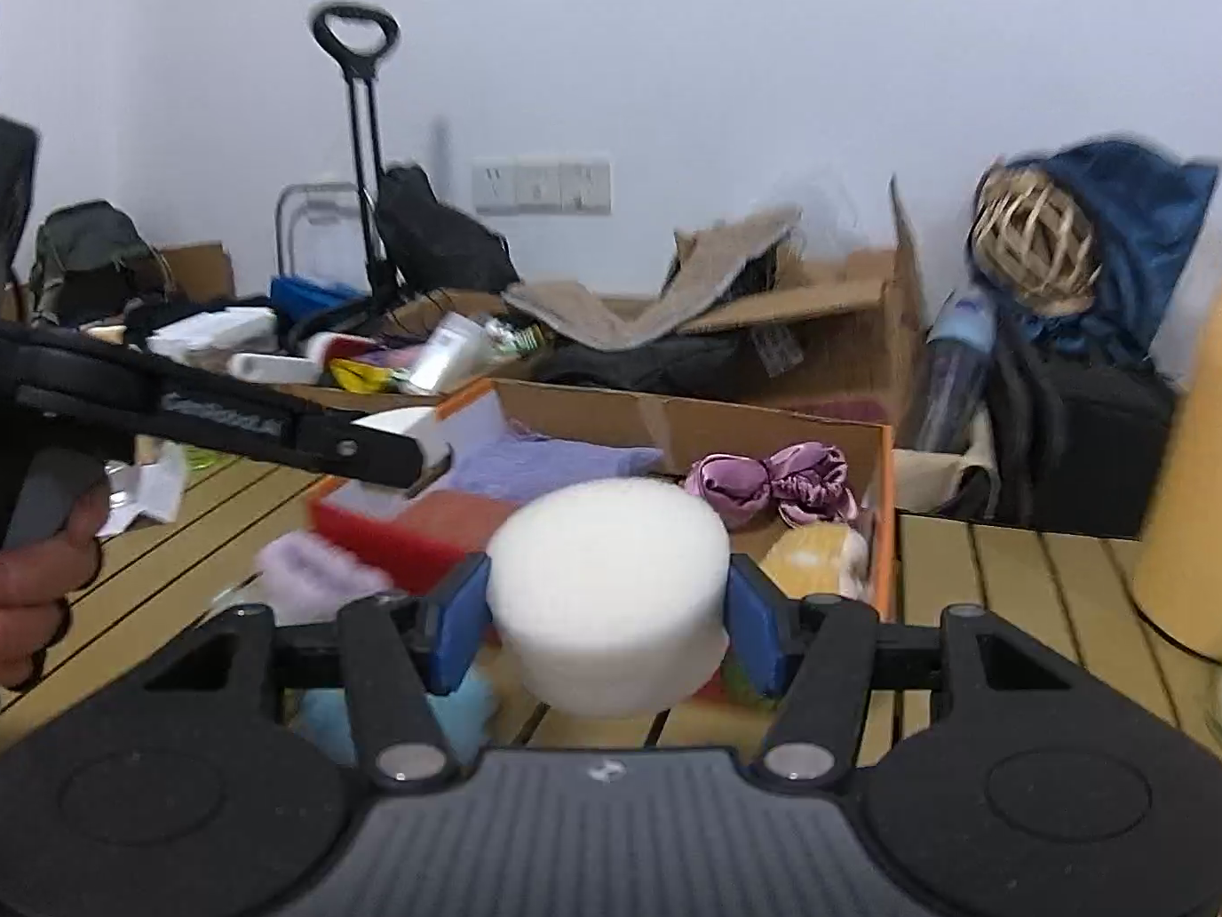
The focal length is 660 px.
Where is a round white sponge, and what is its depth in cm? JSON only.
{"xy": [608, 575], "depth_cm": 12.4}
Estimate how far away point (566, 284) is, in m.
0.748
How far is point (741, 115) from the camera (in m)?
0.920
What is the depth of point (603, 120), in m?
0.996
